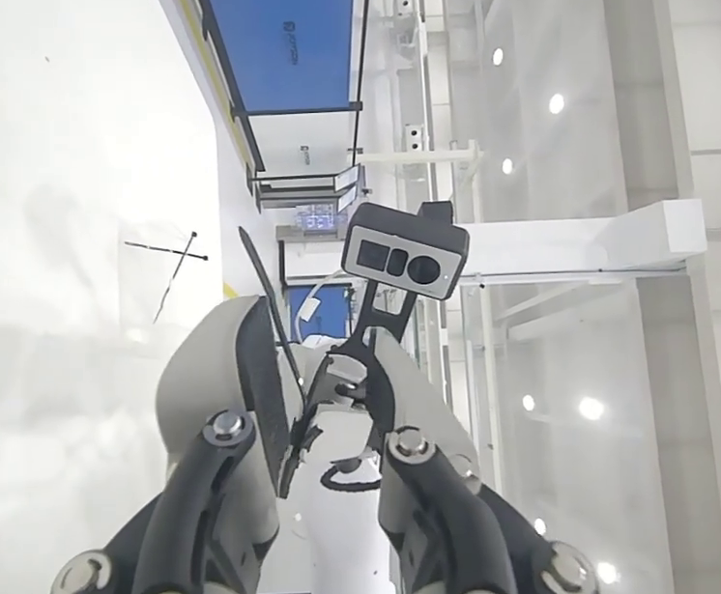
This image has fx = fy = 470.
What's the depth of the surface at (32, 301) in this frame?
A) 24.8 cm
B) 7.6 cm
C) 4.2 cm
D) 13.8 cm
A)
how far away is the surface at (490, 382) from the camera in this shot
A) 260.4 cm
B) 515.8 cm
B)
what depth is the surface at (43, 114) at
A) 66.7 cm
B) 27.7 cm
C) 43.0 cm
B)
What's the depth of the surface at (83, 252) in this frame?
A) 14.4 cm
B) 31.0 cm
B)
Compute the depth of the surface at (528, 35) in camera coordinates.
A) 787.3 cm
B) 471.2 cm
B)
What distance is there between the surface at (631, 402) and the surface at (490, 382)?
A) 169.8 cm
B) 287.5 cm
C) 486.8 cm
A)
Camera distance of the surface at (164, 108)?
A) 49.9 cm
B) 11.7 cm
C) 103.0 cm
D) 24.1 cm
A)
